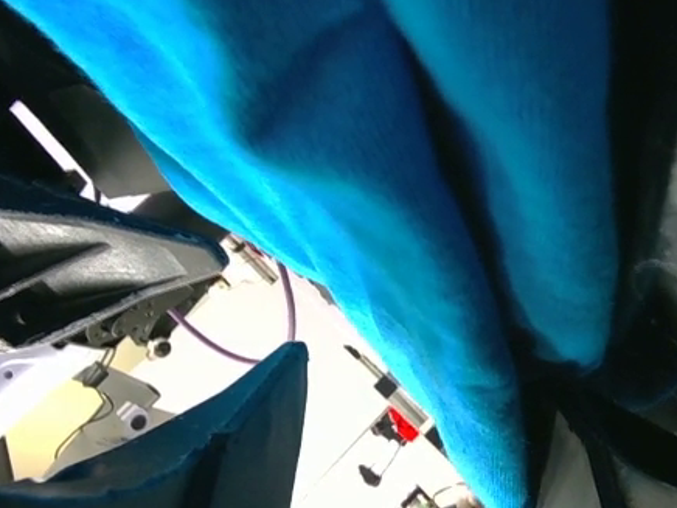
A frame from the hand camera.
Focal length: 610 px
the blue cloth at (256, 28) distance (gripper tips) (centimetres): 10.6
